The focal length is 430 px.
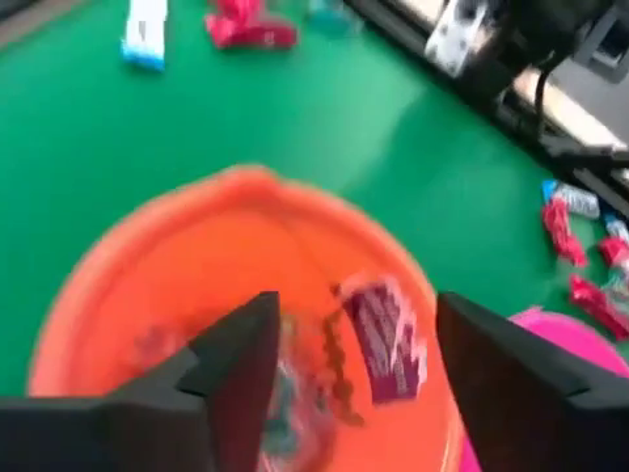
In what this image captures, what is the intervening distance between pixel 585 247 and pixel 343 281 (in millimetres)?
398

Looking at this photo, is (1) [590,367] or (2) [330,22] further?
(2) [330,22]

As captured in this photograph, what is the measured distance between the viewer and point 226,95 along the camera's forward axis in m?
0.380

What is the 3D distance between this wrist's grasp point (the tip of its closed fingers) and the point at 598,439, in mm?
62

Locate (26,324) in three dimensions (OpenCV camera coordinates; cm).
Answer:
(-17.1, 5.3, 25.4)

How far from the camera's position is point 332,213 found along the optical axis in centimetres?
20.5

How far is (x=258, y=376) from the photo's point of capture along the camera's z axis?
0.083m

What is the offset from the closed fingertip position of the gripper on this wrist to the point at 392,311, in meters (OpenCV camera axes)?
(0.027, 0.019, 0.109)

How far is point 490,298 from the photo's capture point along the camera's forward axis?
1.320ft

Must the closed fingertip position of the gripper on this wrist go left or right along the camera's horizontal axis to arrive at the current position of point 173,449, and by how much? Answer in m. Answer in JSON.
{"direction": "left", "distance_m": 0.029}

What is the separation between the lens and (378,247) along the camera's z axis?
209 mm

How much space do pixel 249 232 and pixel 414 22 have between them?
0.440m

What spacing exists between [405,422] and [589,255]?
402mm

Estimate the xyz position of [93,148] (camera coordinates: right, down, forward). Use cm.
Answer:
(-16.2, -6.4, 31.4)

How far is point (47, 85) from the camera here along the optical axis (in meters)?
0.320

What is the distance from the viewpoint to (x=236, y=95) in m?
0.385

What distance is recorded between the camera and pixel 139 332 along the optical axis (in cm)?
19.5

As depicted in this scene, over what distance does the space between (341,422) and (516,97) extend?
467 mm

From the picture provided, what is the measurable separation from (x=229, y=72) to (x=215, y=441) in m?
0.382

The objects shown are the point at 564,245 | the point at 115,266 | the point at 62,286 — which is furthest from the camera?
the point at 564,245

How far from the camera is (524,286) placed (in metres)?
0.426

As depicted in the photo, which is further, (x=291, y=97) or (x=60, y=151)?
(x=291, y=97)

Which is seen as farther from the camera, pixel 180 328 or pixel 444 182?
pixel 444 182

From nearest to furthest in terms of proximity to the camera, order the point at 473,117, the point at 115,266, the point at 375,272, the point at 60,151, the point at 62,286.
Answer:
the point at 115,266 < the point at 375,272 < the point at 62,286 < the point at 60,151 < the point at 473,117

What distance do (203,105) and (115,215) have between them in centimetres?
12.6

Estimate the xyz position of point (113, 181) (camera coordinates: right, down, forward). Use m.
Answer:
(-0.145, -0.039, 0.310)

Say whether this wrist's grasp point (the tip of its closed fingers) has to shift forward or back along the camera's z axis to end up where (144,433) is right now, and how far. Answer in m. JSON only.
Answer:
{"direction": "back", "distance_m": 0.068}
